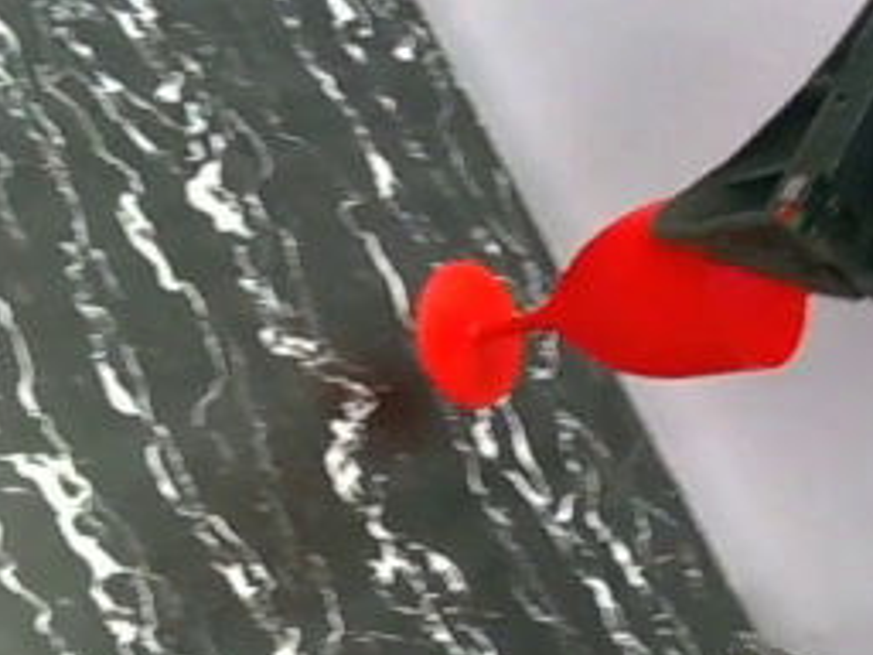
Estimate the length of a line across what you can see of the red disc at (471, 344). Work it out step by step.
True span ≈ 7.5 cm
Endpoints: (451, 262), (486, 405)
Span in the image = √((486 - 451)² + (405 - 262)²) = 147 px
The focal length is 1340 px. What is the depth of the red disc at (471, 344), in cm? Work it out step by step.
Distance = focal length × true span / span in the image = 1340 × 7.5 / 147 = 68.4 cm
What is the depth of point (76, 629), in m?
0.54
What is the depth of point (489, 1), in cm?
84.5
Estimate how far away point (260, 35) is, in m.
0.73
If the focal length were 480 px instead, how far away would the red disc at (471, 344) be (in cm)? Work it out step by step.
Distance = focal length × true span / span in the image = 480 × 7.5 / 147 = 24.5 cm
